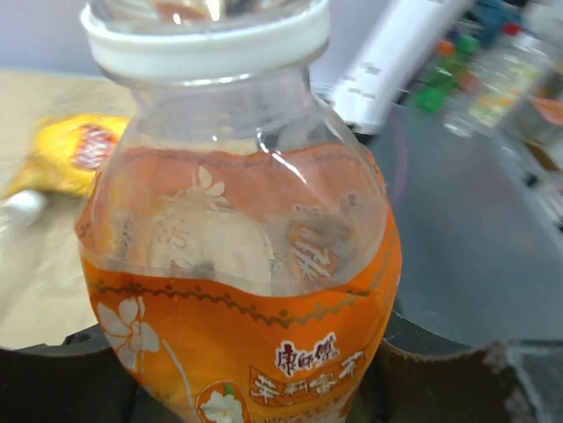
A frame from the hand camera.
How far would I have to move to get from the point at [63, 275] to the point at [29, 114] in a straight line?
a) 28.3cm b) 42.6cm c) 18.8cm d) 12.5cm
a)

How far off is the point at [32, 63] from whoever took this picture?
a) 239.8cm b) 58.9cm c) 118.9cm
b)

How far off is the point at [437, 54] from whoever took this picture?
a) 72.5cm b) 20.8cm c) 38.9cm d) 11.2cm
a)

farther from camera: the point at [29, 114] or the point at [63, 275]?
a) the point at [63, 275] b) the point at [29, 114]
b)

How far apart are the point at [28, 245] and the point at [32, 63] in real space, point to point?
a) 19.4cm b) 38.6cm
b)

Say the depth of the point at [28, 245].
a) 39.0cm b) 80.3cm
a)

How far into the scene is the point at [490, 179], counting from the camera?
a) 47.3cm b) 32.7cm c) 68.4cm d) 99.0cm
c)

